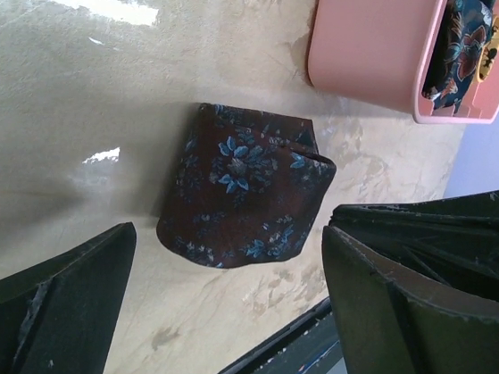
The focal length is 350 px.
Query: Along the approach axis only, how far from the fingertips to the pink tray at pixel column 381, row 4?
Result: 12.6 cm
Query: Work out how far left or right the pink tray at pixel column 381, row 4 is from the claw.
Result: 8.8 cm right
